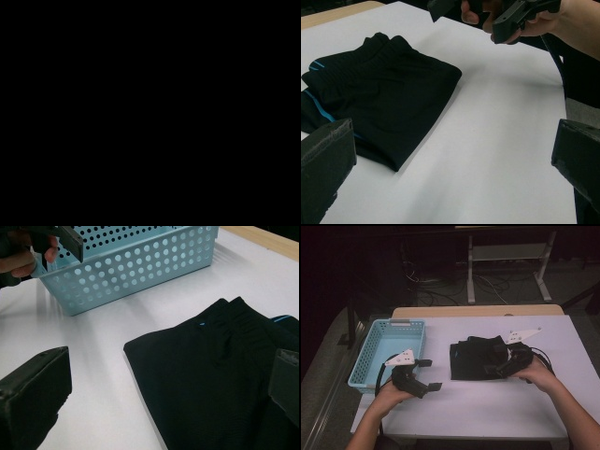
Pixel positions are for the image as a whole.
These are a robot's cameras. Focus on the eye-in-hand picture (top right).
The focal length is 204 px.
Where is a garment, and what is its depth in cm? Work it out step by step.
Pixel: (378, 93)
Edges: (312, 61), (430, 128)
Size in the image = √((430 - 312)² + (128 - 61)²) = 136 px
Real size ≈ 18.6 cm
Depth = focal length × real size / size in the image = 204 × 18.6 / 136 = 27.9 cm
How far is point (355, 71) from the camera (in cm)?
27.6
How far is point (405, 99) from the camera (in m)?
0.274
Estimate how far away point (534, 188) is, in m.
0.227
